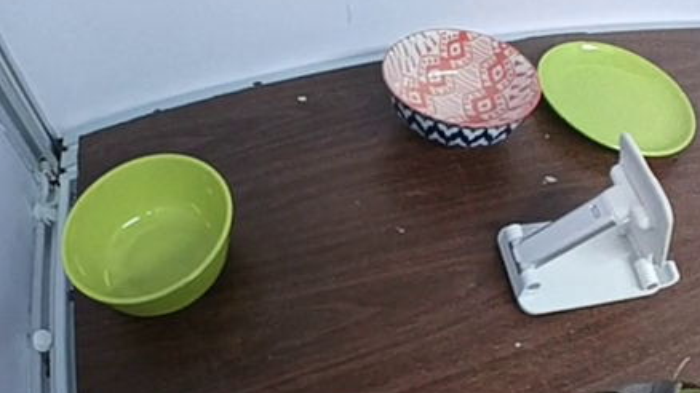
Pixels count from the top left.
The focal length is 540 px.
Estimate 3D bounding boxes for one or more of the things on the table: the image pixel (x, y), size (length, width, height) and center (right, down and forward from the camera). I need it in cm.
white phone stand: [616, 246]; [12.2, 5.8, 9.1]; [15.9, 1.8, 30.8] cm
green bowl: [151, 235]; [11.2, 11.1, 5.1]; [-12.8, 3.1, 33.5] cm

